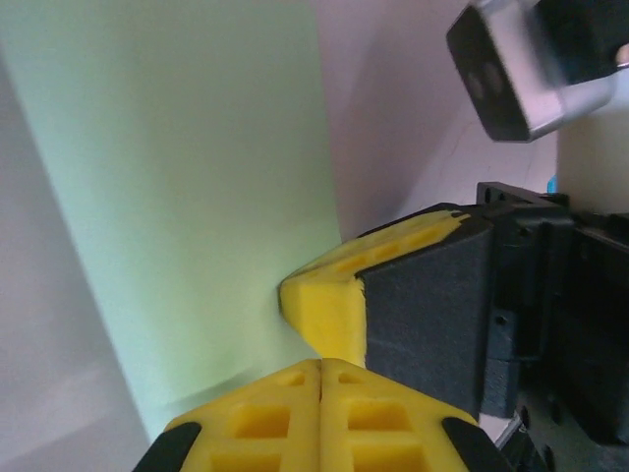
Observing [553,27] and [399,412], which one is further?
[553,27]

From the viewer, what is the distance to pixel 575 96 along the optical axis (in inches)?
3.78

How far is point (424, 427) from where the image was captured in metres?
0.061

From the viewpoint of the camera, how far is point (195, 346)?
11.7cm

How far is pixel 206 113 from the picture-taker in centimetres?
10.6

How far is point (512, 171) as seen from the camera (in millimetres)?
260

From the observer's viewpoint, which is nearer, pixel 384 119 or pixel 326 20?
pixel 326 20

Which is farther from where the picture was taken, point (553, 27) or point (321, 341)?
point (321, 341)

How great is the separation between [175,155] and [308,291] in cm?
5.4

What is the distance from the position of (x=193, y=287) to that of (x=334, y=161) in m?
0.067

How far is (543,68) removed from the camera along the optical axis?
0.317ft

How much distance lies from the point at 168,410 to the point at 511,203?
118 mm

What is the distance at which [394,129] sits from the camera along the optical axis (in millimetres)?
164

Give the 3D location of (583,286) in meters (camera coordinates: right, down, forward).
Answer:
(0.068, 0.013, 0.097)

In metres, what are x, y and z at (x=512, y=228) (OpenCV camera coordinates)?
(0.052, -0.002, 0.101)

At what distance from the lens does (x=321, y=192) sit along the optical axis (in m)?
0.141

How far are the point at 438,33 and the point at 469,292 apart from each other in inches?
5.10

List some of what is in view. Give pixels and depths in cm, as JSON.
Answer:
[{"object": "green paper", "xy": [187, 198], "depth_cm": 10.7}]
